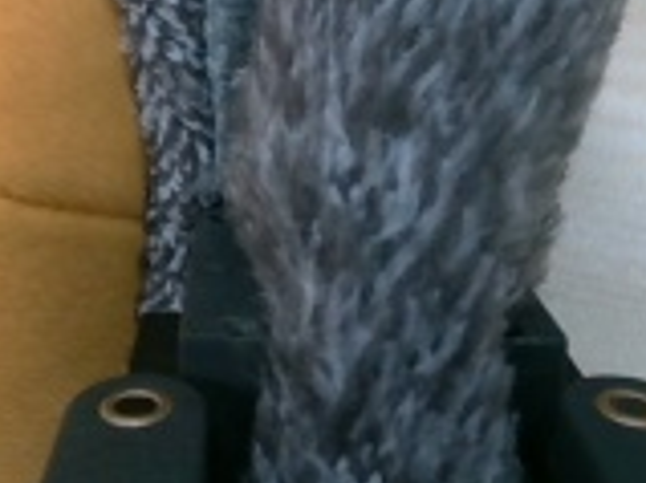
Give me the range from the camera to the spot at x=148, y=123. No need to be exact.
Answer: 0.11 meters, roughly.
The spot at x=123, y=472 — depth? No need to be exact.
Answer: It's 0.07 meters away.
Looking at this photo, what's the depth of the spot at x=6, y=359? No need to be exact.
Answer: I'd say 0.12 meters.
